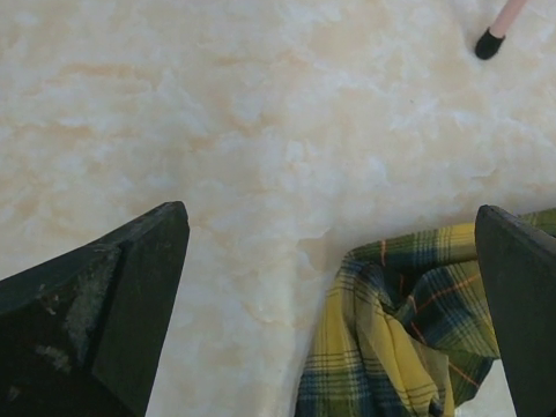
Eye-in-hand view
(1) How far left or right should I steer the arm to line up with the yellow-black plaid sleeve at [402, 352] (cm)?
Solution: 4.1 centimeters to the right
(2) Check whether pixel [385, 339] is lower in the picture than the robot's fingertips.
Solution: yes
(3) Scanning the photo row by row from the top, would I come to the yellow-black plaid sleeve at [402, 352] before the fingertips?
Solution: no
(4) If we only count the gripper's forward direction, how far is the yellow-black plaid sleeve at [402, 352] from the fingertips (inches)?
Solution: 0.4 inches
